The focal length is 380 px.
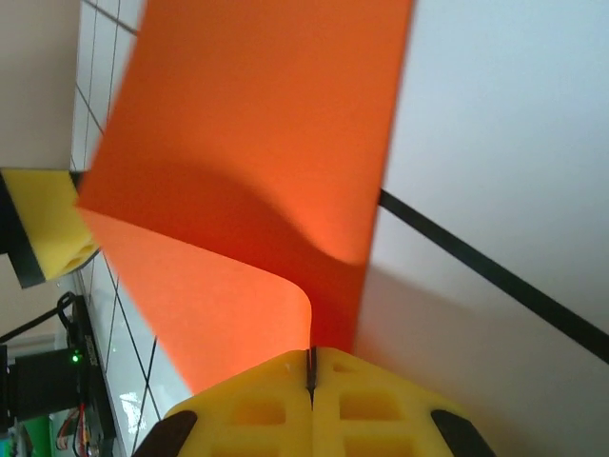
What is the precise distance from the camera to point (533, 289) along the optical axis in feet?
0.221

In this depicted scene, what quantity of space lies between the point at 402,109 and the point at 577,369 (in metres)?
0.063

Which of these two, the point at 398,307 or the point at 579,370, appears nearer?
the point at 579,370

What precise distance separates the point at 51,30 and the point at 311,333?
55.5 cm

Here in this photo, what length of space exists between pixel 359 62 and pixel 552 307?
7.0 centimetres

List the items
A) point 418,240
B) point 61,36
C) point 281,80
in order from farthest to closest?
point 61,36
point 281,80
point 418,240

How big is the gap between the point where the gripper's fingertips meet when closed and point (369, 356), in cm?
1.6

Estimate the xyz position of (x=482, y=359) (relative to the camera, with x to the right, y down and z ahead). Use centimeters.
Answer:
(3.6, 2.5, 7.5)

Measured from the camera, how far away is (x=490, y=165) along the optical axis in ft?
0.239

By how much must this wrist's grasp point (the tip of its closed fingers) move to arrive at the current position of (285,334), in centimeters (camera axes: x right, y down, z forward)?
(-0.8, -0.3, 2.4)

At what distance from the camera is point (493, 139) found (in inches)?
2.84

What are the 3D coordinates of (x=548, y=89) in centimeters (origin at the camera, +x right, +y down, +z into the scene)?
(4.3, -2.5, 6.5)

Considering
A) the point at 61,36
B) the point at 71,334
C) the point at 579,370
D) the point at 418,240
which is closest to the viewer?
the point at 579,370

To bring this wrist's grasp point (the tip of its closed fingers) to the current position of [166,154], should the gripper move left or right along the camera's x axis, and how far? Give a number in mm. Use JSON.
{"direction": "left", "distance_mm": 47}

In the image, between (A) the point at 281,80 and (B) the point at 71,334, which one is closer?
(A) the point at 281,80

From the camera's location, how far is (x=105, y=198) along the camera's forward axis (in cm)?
12.7

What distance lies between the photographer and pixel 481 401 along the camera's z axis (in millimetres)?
75

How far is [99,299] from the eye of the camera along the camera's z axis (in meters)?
0.383

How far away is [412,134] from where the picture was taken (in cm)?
8.7

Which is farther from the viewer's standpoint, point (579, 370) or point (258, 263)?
point (258, 263)

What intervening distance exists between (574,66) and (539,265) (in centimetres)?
3.4

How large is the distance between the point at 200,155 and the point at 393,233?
66 mm

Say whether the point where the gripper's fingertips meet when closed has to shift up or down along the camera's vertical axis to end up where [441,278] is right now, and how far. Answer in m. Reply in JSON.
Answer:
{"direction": "up", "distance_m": 0.024}

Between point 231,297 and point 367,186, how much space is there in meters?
0.058

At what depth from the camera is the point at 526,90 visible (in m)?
0.067

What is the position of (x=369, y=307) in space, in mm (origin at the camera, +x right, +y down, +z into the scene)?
(17, 20, 98)

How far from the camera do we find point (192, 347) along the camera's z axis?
0.446 feet
